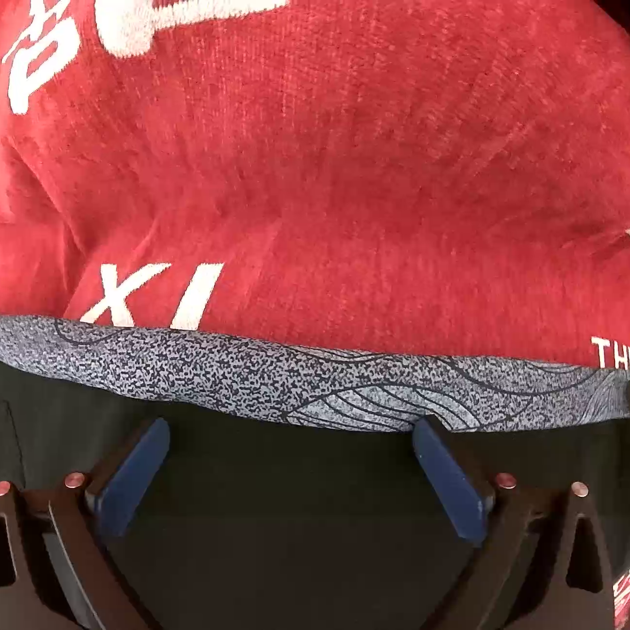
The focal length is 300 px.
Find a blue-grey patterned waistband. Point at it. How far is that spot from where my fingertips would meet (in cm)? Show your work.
Where the fingertips would meet: at (288, 408), depth ≈ 13.1 cm
Blue-grey patterned waistband: at (350, 390), depth ≈ 10.6 cm
Ahead = object depth - fingertip depth = 10.6 - 13.1 = -2.5 cm
Right of the fingertips ≈ 2.3 cm
Down from the fingertips ≈ -1.3 cm
Total distance = sqrt(ahead^2 + right^2 + down^2) = sqrt((-2.5)^2 + 2.3^2 + (-1.3)^2) = 3.6 cm
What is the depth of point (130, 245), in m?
0.142
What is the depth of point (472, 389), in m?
0.101
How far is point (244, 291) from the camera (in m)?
0.128
